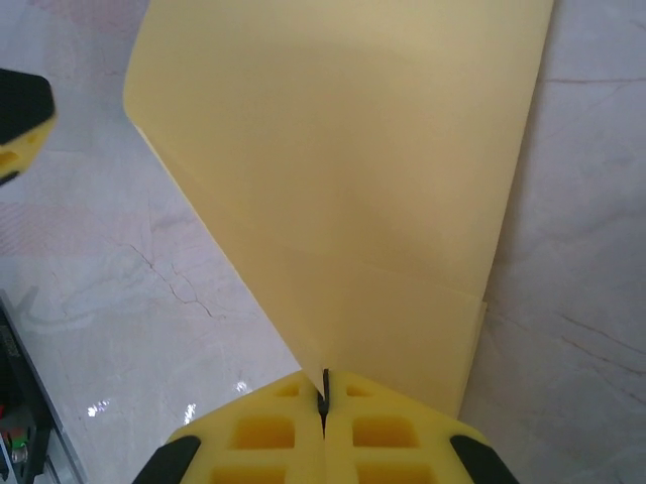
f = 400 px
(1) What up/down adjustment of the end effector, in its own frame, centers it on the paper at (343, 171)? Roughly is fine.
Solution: 4 cm up.
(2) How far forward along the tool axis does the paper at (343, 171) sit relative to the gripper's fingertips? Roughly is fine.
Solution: Approximately 3 cm.
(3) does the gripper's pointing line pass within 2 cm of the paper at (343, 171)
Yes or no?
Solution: No
